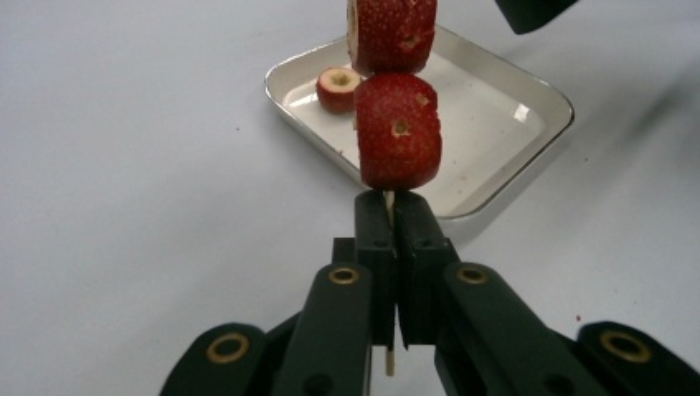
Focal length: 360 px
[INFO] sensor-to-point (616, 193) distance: 0.202 m.
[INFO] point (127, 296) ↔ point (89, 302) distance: 0.014 m.
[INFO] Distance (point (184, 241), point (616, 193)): 0.232 m.
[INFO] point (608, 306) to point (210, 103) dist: 0.240 m.
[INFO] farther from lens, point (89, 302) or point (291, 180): Point (291, 180).
